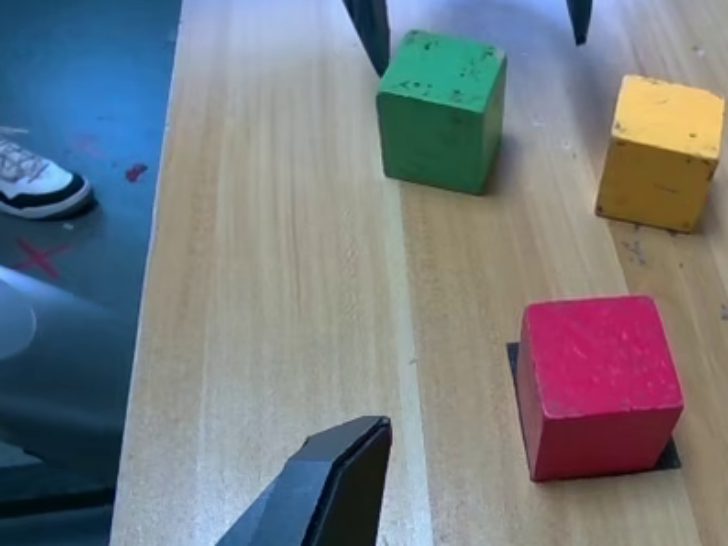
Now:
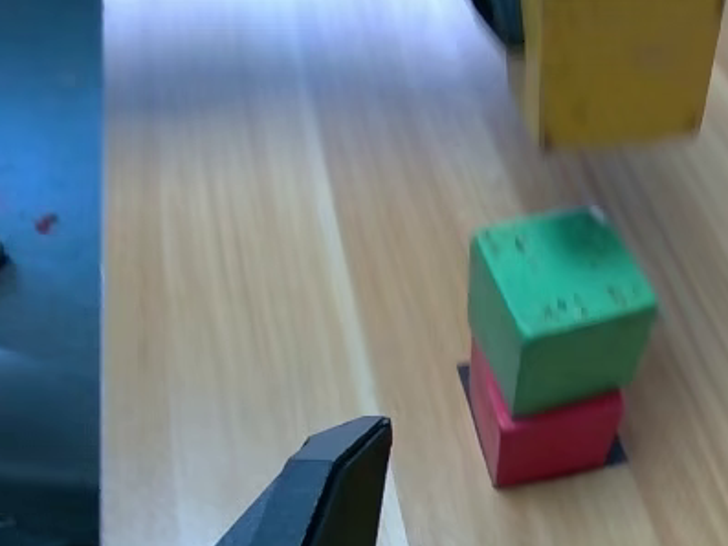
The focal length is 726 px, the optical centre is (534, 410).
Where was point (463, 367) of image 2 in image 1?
[512, 345]
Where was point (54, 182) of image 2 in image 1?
[146, 133]
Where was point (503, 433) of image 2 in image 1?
[547, 422]
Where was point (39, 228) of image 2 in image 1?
[128, 176]
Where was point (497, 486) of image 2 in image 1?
[535, 479]
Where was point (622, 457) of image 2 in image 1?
[675, 462]
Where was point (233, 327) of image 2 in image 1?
[278, 280]
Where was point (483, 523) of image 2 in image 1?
[515, 515]
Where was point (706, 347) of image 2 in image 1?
out of view
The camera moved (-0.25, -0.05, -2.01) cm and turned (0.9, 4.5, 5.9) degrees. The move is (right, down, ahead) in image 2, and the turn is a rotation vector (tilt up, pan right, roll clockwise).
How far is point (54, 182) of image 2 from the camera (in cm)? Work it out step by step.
Match in image 1: (146, 133)
Lens distortion: too large to triangulate
Depth: about 136.0 cm
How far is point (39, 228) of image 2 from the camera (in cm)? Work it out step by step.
Match in image 1: (128, 176)
Lens distortion: too large to triangulate
Depth: about 129.3 cm
